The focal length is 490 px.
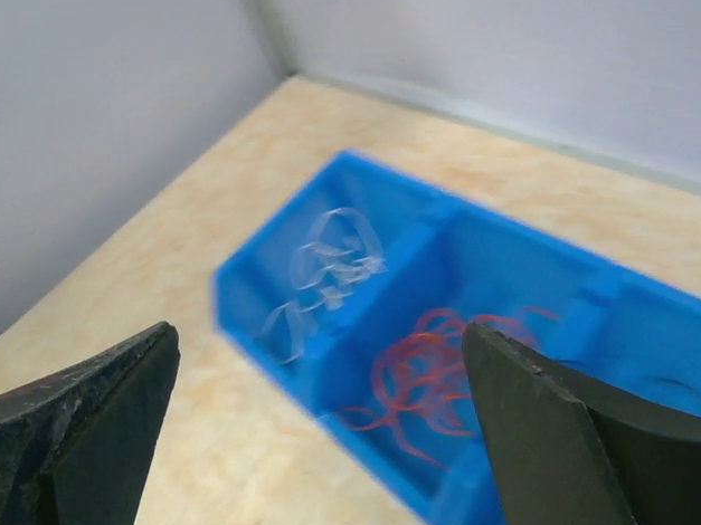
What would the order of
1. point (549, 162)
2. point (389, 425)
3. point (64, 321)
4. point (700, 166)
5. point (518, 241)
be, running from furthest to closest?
point (64, 321) → point (549, 162) → point (700, 166) → point (389, 425) → point (518, 241)

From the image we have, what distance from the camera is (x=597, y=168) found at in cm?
57.2

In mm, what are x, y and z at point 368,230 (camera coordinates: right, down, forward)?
(21, -38, 576)

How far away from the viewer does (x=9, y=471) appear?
0.069 meters

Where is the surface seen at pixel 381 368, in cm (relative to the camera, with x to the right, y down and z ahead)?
(3.0, 10.2, 46.8)

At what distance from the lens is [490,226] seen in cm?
43.4

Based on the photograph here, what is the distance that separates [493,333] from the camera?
0.429ft

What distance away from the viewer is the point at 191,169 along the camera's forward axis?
0.804 m

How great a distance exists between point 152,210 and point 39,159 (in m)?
0.171

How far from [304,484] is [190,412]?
0.162 meters

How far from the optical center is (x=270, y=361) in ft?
1.563

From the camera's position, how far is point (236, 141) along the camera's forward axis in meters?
0.816

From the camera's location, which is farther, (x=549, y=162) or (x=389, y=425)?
(x=549, y=162)

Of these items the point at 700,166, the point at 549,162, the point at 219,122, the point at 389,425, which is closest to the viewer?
the point at 389,425

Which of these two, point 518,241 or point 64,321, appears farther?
point 64,321

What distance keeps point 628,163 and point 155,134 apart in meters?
0.691

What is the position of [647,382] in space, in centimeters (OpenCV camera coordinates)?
(25.1, 10.2, 41.2)

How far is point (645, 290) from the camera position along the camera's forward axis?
356 mm

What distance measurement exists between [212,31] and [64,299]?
1.606ft

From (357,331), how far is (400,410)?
0.099m

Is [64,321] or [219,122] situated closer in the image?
[64,321]

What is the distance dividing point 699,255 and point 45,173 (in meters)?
0.830

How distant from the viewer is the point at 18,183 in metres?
0.676
